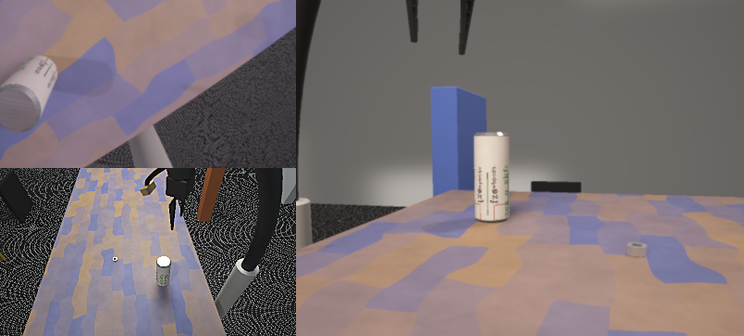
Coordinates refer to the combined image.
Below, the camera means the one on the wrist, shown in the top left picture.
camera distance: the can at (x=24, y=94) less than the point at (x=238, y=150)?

yes

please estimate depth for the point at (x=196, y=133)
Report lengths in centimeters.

156.7 cm

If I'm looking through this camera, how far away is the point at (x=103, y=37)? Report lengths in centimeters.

32.8 cm

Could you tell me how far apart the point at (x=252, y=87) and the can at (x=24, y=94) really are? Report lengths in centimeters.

159.4 cm

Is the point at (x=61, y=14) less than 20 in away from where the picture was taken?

yes

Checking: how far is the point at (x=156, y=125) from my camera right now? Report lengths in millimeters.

1474 mm

